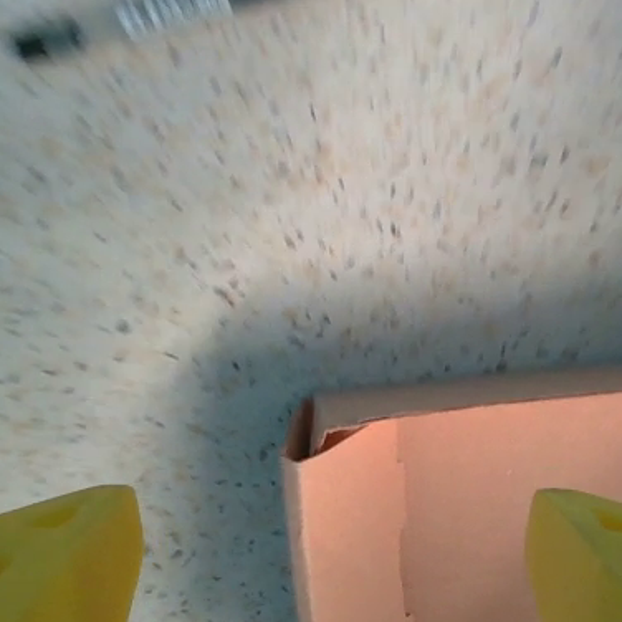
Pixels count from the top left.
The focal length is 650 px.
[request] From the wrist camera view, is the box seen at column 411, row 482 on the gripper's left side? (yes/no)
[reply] No
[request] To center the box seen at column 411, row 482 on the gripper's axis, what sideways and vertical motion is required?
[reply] 2.2 cm to the right / 6.0 cm down
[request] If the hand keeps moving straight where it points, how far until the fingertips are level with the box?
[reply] 7.0 cm
